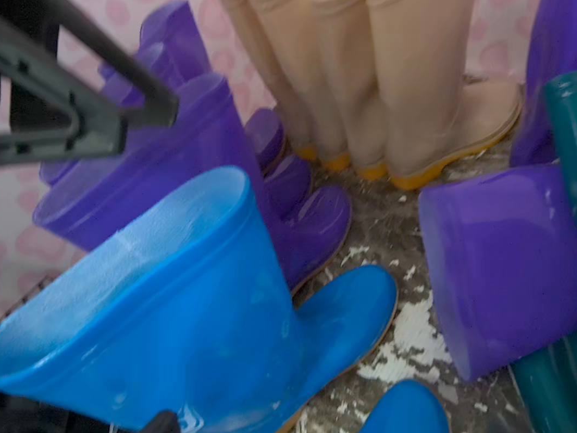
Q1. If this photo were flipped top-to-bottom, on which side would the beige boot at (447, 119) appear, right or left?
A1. right

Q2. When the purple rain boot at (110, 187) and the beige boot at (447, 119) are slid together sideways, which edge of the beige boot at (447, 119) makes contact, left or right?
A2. left

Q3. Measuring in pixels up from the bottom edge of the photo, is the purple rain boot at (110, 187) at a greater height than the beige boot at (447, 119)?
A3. no

